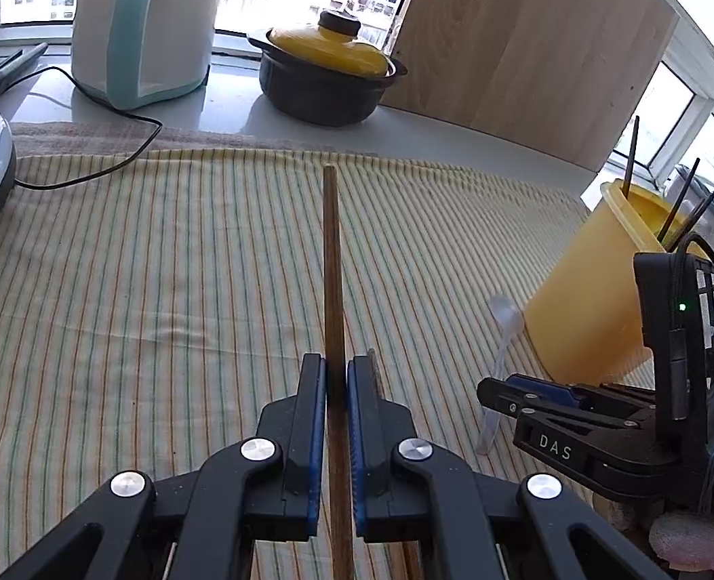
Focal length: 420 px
Q: Range to the striped cloth at pixel (x=128, y=309), in cm? Reply in plain English.
A: Approximately 22.1 centimetres.
Q: How distant is the striped cloth at pixel (x=128, y=309) from the spot at (x=557, y=411), in cm? Reply in plain English.
A: ~23.8 centimetres
Q: What's the z-distance of the spot at (x=616, y=268) from the camera, in cm? Reply in plain English.
A: Depth: 24.2 centimetres.
